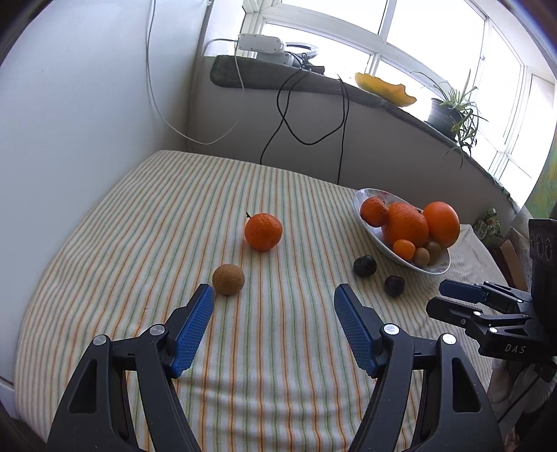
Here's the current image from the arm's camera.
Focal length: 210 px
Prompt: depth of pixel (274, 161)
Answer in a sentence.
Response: Its depth is about 52.6 centimeters.

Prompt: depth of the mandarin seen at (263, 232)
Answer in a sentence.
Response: Its depth is about 19.7 centimeters.

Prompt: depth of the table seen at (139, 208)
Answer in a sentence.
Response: Its depth is about 21.4 centimeters.

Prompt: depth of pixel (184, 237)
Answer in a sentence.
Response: Its depth is about 19.9 centimeters.

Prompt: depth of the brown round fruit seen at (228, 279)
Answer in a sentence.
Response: Its depth is about 15.8 centimeters.

